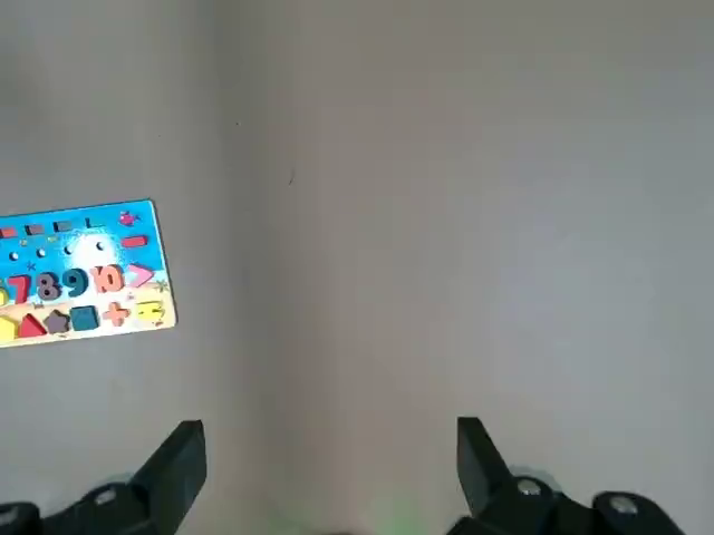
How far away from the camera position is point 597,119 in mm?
557

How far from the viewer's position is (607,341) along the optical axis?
0.61 meters

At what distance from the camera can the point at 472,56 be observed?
0.54 metres

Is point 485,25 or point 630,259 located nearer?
point 485,25

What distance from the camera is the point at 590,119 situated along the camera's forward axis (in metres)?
0.56

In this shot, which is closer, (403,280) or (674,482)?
(403,280)

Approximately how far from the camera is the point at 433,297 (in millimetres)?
601

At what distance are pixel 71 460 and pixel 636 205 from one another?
89.2 centimetres

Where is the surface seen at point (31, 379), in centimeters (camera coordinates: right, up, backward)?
(-47.6, -16.0, -62.4)

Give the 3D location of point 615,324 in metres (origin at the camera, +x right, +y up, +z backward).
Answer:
(0.363, -0.078, -0.606)

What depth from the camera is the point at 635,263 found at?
590mm

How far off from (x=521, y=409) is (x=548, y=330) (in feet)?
0.41

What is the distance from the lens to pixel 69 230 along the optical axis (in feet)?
1.91

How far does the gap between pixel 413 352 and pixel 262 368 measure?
21.7cm

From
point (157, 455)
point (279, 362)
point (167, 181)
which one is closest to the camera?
point (157, 455)

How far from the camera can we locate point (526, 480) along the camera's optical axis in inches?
3.68

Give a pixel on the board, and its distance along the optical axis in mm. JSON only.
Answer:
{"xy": [85, 273], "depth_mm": 591}

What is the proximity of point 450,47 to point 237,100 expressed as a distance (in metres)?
0.28
